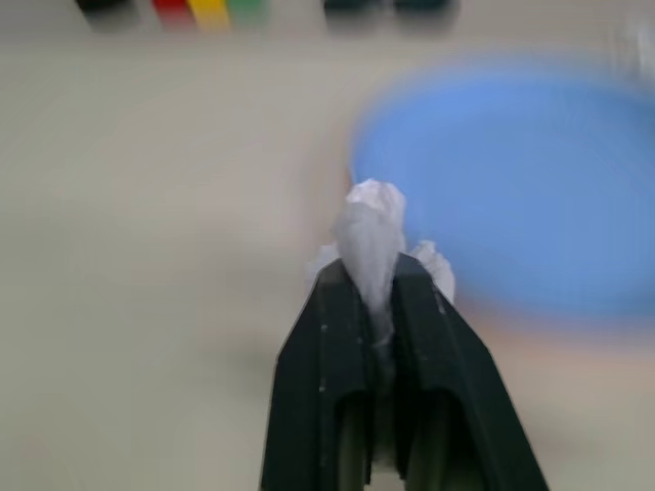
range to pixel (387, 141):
237 mm.
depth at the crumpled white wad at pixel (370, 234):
76 mm.
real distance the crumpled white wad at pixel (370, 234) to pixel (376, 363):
23 mm.
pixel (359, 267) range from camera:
74 mm.
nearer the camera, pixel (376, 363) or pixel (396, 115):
Pixel (376, 363).
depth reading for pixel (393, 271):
75 mm.
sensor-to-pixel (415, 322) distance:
64 mm.
